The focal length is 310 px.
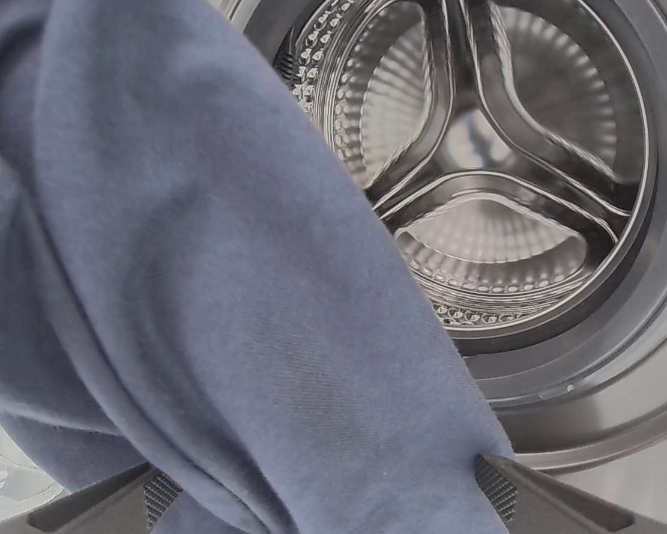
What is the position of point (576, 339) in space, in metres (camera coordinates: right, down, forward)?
(0.145, 0.039, 0.154)

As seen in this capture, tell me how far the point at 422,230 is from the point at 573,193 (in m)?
0.23

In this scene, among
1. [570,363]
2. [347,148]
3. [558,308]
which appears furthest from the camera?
[347,148]

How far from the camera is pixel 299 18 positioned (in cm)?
20.0

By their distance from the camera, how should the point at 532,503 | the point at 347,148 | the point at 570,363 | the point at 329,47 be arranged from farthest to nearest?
the point at 347,148 → the point at 329,47 → the point at 570,363 → the point at 532,503

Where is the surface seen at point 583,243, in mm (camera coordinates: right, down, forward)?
(342, -40, 359)

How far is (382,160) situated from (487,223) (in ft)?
0.61

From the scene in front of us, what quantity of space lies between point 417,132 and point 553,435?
0.39 m

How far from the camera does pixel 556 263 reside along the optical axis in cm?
39.0

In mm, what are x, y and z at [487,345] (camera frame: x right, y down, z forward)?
(126, 62, 233)

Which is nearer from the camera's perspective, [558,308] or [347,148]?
[558,308]

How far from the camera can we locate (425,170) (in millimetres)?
434

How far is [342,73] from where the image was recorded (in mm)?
448

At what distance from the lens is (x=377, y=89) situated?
1.437 feet

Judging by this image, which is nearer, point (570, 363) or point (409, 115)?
point (570, 363)

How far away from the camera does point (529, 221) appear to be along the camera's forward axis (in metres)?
0.39

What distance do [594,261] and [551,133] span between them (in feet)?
0.60

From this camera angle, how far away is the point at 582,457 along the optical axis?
0.15 meters

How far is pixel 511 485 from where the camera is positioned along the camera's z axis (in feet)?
0.23

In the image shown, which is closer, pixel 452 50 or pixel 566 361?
pixel 566 361

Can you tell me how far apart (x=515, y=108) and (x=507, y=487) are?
40.7 cm

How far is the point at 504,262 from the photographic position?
0.44 metres

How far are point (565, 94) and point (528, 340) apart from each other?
31.7 cm
